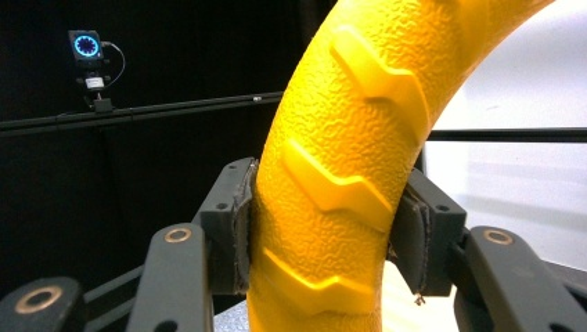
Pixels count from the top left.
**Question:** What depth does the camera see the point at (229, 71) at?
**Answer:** ~116.4cm.

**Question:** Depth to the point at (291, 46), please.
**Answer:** ~132.6cm.

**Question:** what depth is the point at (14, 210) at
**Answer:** ~83.4cm.

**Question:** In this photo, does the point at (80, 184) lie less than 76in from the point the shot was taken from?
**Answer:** Yes.

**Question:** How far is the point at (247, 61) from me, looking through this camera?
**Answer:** ~120.8cm.

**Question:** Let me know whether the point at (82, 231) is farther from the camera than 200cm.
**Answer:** No.

